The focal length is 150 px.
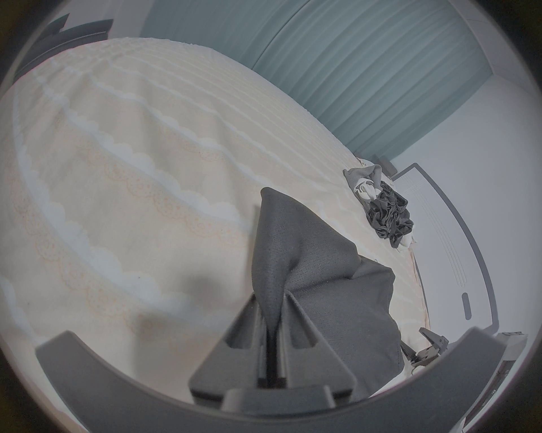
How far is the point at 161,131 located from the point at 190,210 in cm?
10.3

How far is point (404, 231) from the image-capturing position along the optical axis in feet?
1.539

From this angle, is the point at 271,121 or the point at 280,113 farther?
the point at 280,113

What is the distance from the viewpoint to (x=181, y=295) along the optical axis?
0.076m

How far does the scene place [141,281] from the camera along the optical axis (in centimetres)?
6.5

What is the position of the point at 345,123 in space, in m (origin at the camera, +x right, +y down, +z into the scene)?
(0.746, -0.928, 1.193)

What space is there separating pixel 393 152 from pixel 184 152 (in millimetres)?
1991

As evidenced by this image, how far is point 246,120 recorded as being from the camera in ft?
0.798

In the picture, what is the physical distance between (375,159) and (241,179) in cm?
187.9

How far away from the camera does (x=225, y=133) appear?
18.4 cm

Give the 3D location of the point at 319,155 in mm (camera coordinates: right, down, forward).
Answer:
(144, -177, 393)

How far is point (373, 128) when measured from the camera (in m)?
1.149

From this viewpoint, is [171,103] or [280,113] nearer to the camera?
[171,103]

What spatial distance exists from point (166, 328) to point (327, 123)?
166.2 cm

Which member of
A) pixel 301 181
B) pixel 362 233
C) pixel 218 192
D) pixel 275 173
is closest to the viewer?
pixel 218 192

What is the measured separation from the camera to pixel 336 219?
9.78 inches

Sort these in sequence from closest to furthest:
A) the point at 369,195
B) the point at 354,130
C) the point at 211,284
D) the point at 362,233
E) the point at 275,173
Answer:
the point at 211,284 < the point at 275,173 < the point at 362,233 < the point at 369,195 < the point at 354,130

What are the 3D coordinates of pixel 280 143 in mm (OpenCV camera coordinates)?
(21, -147, 273)

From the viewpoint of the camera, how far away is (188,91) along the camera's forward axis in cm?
18.7

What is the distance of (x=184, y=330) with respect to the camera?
0.066 m

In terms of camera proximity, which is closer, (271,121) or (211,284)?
(211,284)

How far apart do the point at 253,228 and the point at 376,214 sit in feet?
1.331

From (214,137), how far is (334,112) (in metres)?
1.492
